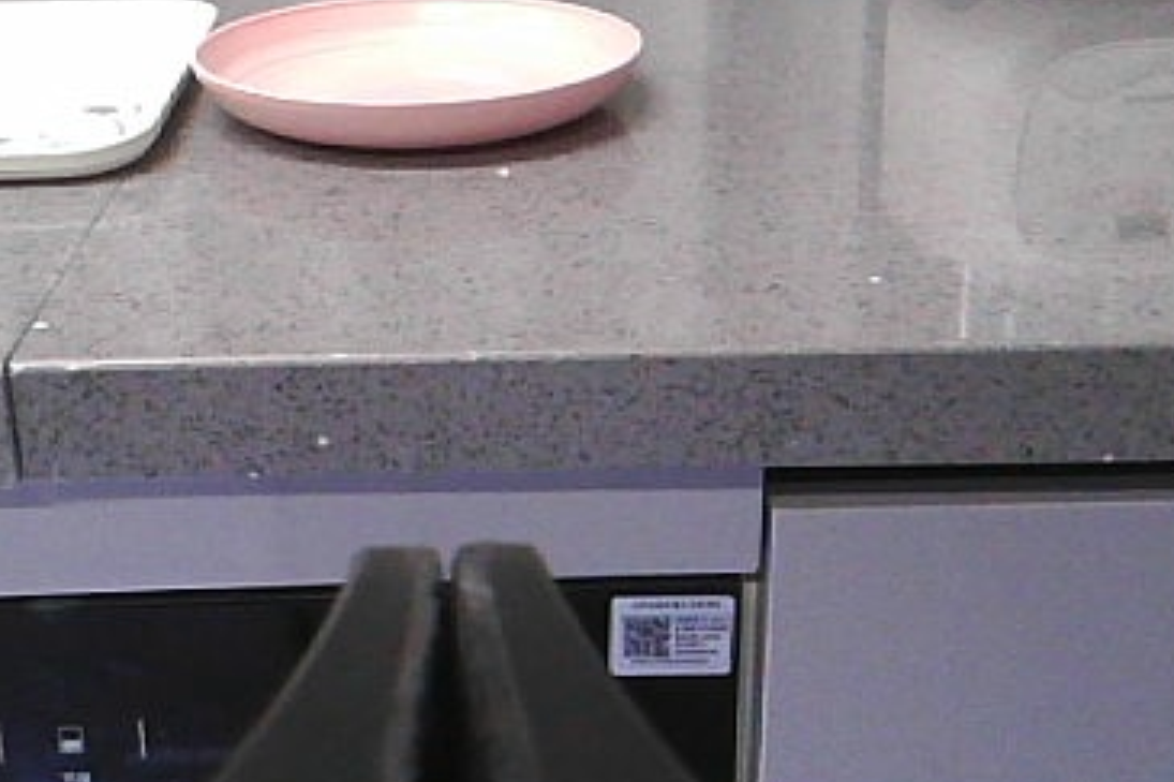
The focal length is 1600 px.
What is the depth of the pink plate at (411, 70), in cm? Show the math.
Physical size ≈ 18.6 cm
Edges: (194, 70), (628, 70)
Apparent size = 628 − 194 = 434 px
Distance = focal length × physical size ÷ apparent size = 1600 × 18.6 ÷ 434 = 68.6 cm
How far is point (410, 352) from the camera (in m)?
0.465
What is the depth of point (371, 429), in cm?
47.1
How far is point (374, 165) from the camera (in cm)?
62.3
